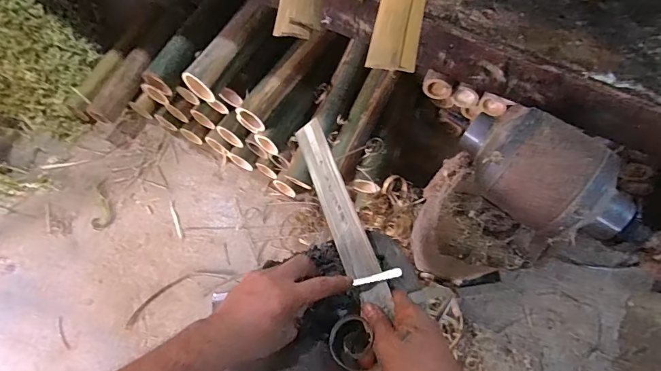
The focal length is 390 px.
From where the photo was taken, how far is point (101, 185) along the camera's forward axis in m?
1.04

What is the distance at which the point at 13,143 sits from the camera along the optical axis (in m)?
1.05

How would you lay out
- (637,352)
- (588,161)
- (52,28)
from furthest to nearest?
(52,28) → (637,352) → (588,161)

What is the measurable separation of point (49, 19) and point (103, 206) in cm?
53.2

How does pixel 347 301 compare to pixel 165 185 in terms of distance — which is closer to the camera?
pixel 347 301

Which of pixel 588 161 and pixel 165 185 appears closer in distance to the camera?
pixel 588 161

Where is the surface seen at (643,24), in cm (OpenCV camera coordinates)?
(47.3, -24.3, 59.3)

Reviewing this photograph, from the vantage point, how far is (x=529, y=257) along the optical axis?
2.092 feet

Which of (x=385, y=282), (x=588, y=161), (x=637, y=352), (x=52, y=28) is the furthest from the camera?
(x=52, y=28)

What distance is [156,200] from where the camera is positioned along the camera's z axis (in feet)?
3.35

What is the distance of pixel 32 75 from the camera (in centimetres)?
103.1

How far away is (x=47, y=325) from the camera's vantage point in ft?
2.96

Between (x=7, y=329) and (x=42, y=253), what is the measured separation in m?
0.18

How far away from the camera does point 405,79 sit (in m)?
1.05

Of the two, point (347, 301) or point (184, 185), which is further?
point (184, 185)

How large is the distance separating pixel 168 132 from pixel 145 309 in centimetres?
47.7

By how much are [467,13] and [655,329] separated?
81.1 cm

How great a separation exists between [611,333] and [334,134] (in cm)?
78.0

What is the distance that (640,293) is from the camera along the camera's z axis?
88.4cm

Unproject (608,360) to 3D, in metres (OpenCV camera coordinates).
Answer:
(0.617, 0.389, 0.874)

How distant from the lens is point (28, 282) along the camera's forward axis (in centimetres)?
93.3

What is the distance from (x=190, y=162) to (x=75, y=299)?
42.2 centimetres

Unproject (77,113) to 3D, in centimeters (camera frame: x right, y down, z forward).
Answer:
(-69.1, -19.6, 107.6)
